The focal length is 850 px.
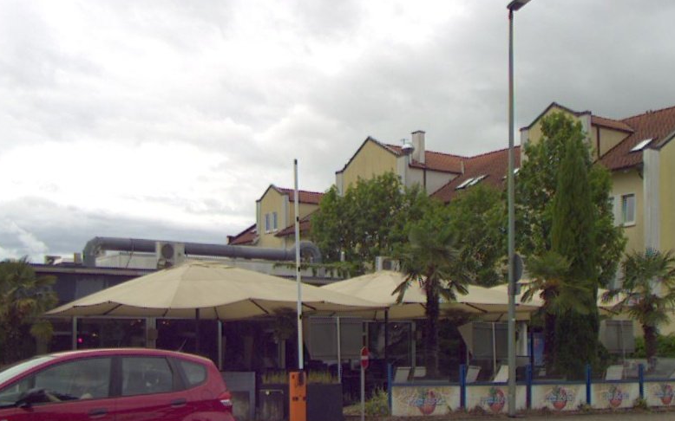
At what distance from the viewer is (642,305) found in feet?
77.9

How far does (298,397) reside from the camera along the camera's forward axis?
641 inches

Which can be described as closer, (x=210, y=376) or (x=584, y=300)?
(x=210, y=376)

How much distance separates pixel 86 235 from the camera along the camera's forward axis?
3830 cm

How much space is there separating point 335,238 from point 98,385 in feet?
135

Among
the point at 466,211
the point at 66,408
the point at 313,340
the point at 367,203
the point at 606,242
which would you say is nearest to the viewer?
the point at 66,408

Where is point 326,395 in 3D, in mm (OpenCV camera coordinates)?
(-222, 3536, 16779)

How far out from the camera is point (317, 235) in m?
49.7

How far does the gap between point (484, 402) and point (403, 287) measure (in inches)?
178

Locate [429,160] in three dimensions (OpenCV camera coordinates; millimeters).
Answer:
(5750, -2949, 56769)

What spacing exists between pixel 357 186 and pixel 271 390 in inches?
1285

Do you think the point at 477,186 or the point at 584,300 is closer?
the point at 584,300

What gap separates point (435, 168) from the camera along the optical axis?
186 ft

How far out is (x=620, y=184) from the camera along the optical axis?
1732 inches

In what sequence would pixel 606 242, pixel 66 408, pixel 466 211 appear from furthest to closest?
pixel 466 211 → pixel 606 242 → pixel 66 408

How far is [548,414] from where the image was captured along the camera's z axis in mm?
18202

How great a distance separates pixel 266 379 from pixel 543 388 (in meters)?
6.73

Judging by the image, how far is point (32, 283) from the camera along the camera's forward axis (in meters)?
20.2

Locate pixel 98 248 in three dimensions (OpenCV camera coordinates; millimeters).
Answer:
(-12840, 1889, 44931)

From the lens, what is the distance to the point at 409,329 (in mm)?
32768

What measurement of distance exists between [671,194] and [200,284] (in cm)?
3148

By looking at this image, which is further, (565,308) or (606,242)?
(606,242)

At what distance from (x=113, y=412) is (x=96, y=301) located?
54.4 feet
